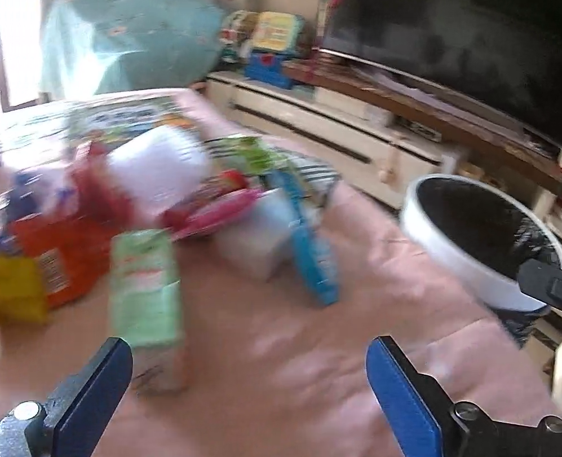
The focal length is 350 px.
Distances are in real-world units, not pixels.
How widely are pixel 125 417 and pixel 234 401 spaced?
0.193 ft

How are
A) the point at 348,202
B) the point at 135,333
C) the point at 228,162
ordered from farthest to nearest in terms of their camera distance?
the point at 228,162 → the point at 348,202 → the point at 135,333

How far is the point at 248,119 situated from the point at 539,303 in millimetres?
1438

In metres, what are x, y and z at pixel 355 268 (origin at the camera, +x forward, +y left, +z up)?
(0.270, -0.060, -0.031)

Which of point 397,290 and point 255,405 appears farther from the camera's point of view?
point 397,290

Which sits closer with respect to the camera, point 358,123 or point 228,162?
point 228,162

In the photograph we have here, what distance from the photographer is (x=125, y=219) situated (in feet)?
0.83

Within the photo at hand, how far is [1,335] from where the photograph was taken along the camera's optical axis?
0.17m

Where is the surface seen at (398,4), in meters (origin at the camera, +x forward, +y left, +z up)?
(1.082, -0.470, 0.859)

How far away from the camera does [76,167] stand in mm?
239

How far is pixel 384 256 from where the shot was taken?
0.28m

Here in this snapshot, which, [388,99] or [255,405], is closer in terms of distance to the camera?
[255,405]

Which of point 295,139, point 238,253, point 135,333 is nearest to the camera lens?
point 135,333

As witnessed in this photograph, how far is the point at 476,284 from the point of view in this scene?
255 mm

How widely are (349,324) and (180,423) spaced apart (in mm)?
125

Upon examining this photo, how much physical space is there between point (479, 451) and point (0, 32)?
2658mm

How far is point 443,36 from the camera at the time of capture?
103.0cm

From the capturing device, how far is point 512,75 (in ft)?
3.01

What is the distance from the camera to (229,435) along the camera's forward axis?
0.494 ft

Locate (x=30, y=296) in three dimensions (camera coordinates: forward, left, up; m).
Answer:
(0.174, 0.156, -0.041)

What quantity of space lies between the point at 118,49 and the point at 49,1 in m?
0.91

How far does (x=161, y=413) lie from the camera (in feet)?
0.50

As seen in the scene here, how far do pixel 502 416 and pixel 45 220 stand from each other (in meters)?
0.33
